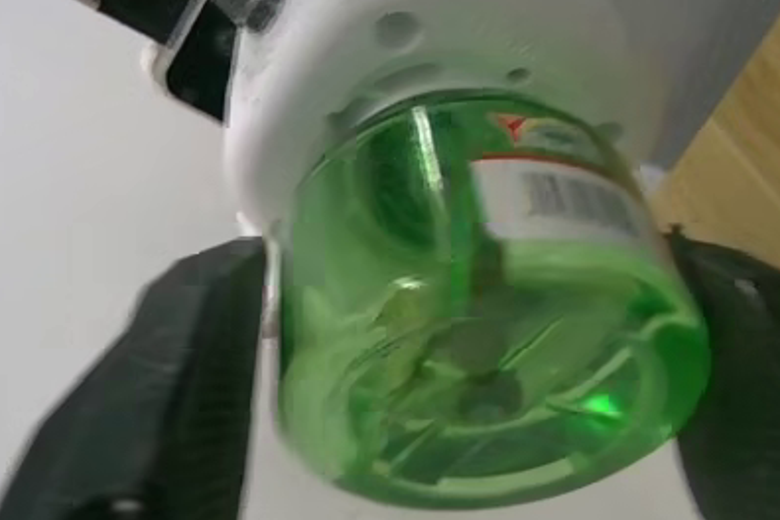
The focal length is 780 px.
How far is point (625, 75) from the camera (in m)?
0.103
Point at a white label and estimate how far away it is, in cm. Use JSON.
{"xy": [534, 199], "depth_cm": 7.9}
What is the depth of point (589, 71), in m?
0.101
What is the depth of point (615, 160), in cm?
9.3
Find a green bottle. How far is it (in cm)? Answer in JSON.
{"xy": [495, 339], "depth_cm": 8.0}
